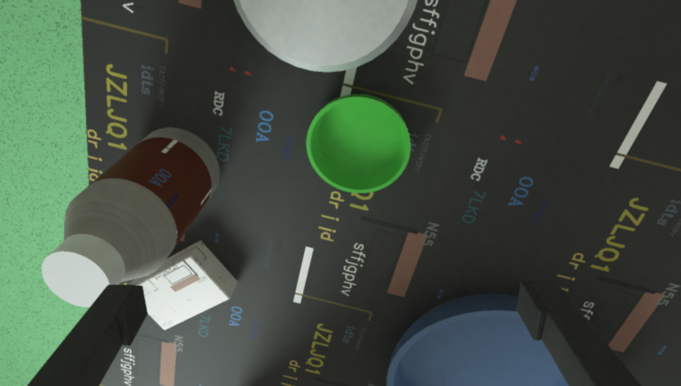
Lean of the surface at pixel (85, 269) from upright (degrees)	90 deg
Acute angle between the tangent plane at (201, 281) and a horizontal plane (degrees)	0 deg
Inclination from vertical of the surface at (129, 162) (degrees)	0 deg
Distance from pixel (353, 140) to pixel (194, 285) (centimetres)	14.5cm
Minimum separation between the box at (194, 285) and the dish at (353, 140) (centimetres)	10.3cm
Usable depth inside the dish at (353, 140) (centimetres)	1.1cm
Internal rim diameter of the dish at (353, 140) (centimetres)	5.2cm
